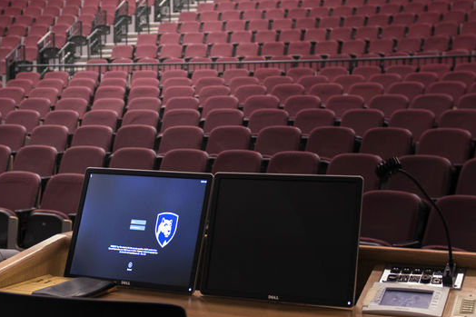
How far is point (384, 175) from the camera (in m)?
1.859
